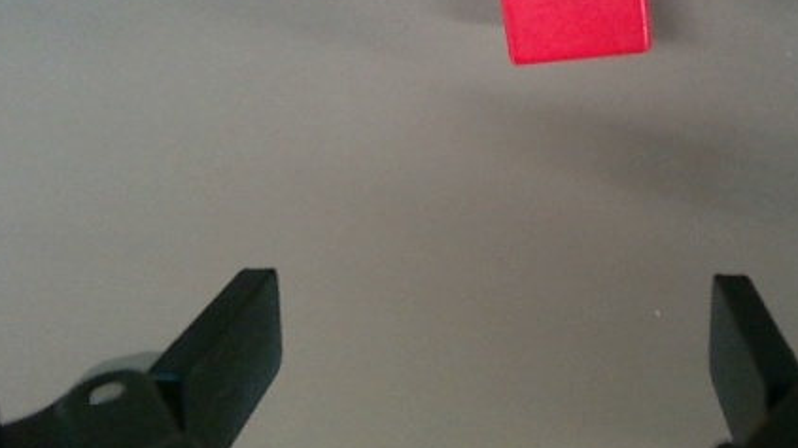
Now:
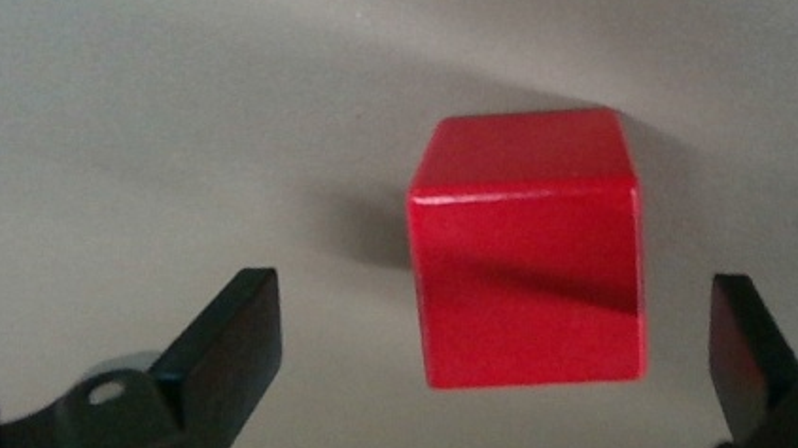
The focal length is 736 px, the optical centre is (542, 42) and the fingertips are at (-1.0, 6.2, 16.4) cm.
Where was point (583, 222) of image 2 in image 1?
out of view
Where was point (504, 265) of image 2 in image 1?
out of view
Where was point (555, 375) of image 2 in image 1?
[591, 49]
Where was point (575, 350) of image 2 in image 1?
[602, 30]
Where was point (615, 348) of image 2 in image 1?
[628, 28]
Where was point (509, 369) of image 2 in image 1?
[561, 46]
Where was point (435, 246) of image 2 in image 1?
out of view
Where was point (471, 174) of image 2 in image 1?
out of view
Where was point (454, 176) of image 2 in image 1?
out of view
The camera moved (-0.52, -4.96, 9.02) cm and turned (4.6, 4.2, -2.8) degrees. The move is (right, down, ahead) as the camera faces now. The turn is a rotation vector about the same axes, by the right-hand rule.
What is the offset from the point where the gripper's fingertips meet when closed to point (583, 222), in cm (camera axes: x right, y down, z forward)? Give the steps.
In image 1: out of view, so can't triangulate
Depth by eye ≈ 15.0 cm
Right of the camera = (x - centre x) · depth / focal length = (583 - 542) · 15.0 / 736 = 0.8 cm
Down from the camera = (y - centre y) · depth / focal length = (222 - 42) · 15.0 / 736 = 3.7 cm
From the fingertips = (right, down, depth) - fingertips = (0.8, 3.7, 15.0) - (-1.0, 6.2, 16.4) = (1.8, -2.5, -1.4) cm
If I closed now, would that point be between the fingertips? no
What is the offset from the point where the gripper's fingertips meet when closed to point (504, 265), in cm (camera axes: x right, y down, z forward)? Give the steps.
In image 1: out of view, so can't triangulate
Depth by eye ≈ 15.2 cm
Right of the camera = (x - centre x) · depth / focal length = (504 - 542) · 15.2 / 736 = -0.8 cm
Down from the camera = (y - centre y) · depth / focal length = (265 - 42) · 15.2 / 736 = 4.6 cm
From the fingertips = (right, down, depth) - fingertips = (-0.8, 4.6, 15.2) - (-1.0, 6.2, 16.4) = (0.2, -1.6, -1.2) cm
If I closed now, would that point be between the fingertips? maybe
